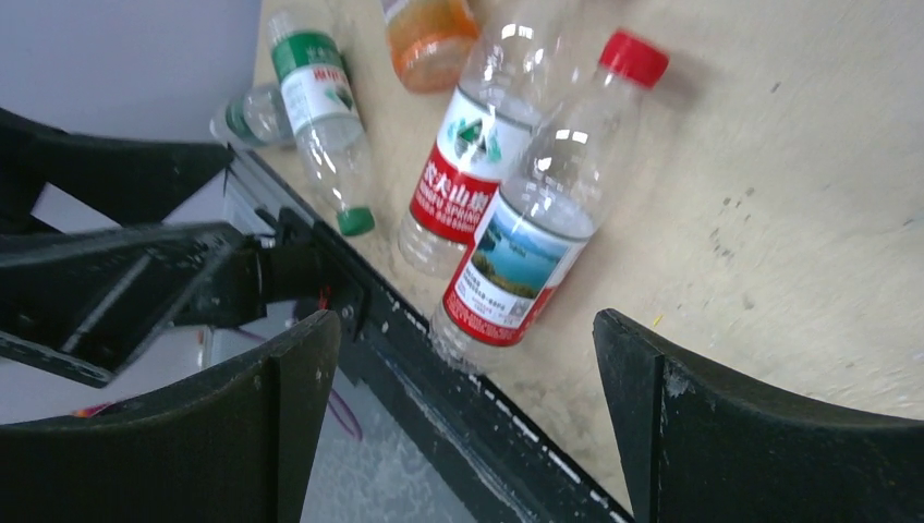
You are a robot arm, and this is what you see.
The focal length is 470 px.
The sideways direction that takes the gripper toward the green cap @ (354, 220) is left.
Direction to move the gripper sideways, away from the orange bottle: right.
